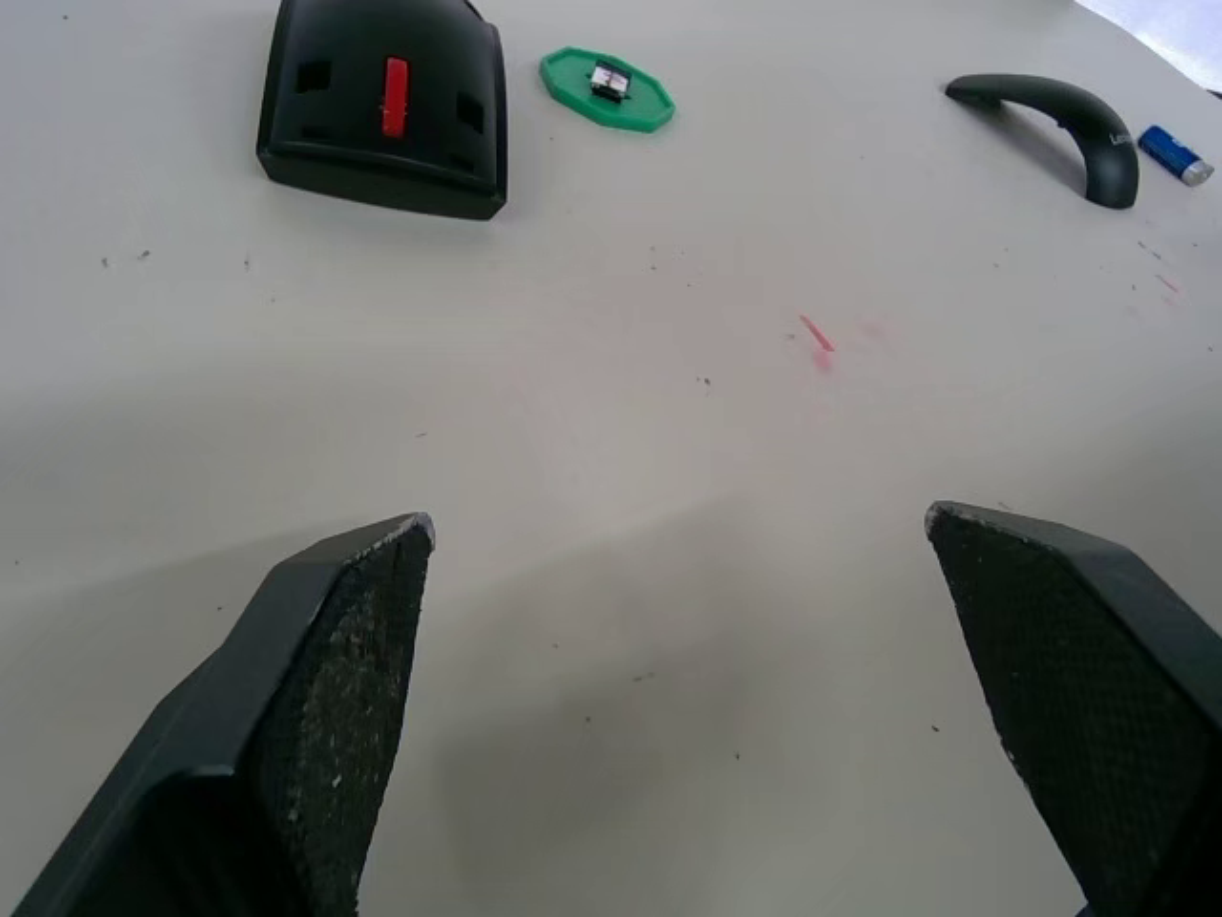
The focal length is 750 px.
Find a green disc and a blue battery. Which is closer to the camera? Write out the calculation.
Green disc: pixel (566, 71), depth ≈ 24.2 cm
Blue battery: pixel (1156, 142), depth ≈ 44.3 cm
Depths: 24.2 < 44.3
Closer to the camera: green disc
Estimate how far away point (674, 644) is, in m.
0.129
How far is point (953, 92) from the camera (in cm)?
39.2
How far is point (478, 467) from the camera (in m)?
0.138
